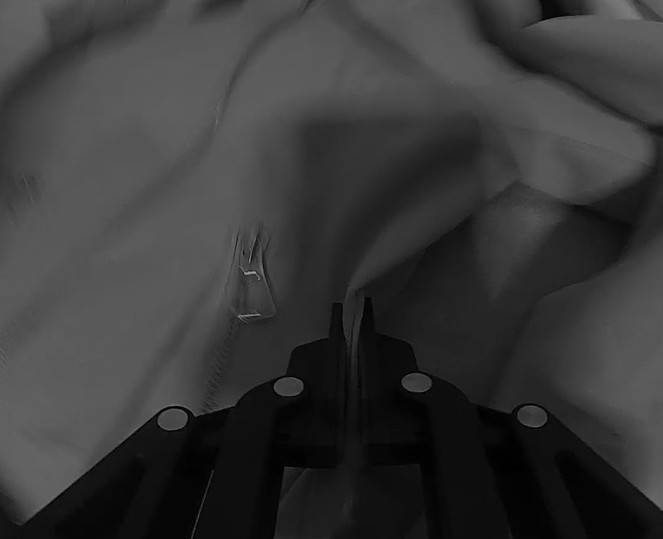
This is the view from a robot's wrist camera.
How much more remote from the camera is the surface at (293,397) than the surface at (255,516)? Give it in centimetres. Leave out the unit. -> 2.8
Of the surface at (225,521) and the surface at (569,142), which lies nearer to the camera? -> surface at (225,521)
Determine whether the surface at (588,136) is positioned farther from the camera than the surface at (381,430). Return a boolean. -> True
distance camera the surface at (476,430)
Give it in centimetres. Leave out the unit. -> 6.6
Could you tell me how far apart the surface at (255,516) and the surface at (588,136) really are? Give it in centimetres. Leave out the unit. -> 19.2
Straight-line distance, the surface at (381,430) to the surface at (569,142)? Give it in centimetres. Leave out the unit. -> 15.6
